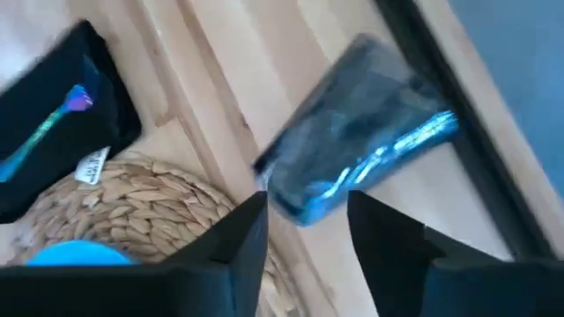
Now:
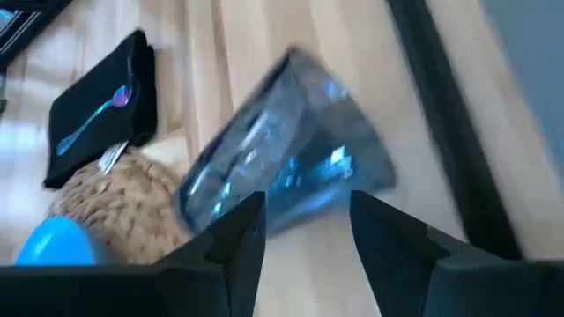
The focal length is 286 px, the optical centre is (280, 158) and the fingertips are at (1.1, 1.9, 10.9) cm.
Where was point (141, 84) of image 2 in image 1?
[112, 82]
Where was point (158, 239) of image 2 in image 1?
[188, 228]
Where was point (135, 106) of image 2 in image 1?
[116, 106]
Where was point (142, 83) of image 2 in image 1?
[112, 80]
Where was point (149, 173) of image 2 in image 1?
[154, 169]
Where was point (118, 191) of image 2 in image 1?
[118, 198]
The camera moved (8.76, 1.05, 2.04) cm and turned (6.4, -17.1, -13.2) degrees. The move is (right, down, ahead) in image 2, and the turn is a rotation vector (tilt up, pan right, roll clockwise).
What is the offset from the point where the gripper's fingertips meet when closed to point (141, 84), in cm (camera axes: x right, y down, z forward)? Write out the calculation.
Match in image 1: (112, 82)
Lens distortion: small
Without the rotation = (112, 82) rotated by (-6.4, 17.1, 13.2) degrees = (229, 99)
Parallax in x = 229 - 141 = 88 px
Pixels from centre = 229 - 280 = -51 px
Depth = (focal length · move right - pixels from centre · move ahead) / parallax = (286 · 8.76 - (-51) · 2.04) / 88 = (2505.36 - (-104.04)) / 88 = 2609.4 / 88 = 29.7 cm
Right of the camera ≈ -14.6 cm
Down from the camera ≈ -7.7 cm
Offset = (right, down, depth) - fingertips = (-14.6, -7.7, 29.7) - (1.1, 1.9, 10.9) = (-15.7, -9.6, 18.8) cm
Between the fingers? no
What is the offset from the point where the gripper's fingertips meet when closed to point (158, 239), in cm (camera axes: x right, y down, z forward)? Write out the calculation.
Match in image 1: (188, 228)
Lens distortion: small
Without the rotation = (188, 228) rotated by (-6.4, 17.1, 13.2) degrees = (258, 245)
Parallax in x = 258 - 158 = 100 px
Pixels from centre = 258 - 280 = -22 px
Depth = (focal length · move right - pixels from centre · move ahead) / parallax = (286 · 8.76 - (-22) · 2.04) / 100 = (2505.36 - (-44.88)) / 100 = 2550.24 / 100 = 25.5 cm
Right of the camera = (x - centre x) · depth / focal length = (158 - 280) · 25.5 / 286 = -10.9 cm
Down from the camera = (y - centre y) · depth / focal length = (239 - 158) · 25.5 / 286 = 7.2 cm
Offset = (right, down, depth) - fingertips = (-10.9, 7.2, 25.5) - (1.1, 1.9, 10.9) = (-12.0, 5.3, 14.6) cm
Between the fingers? no
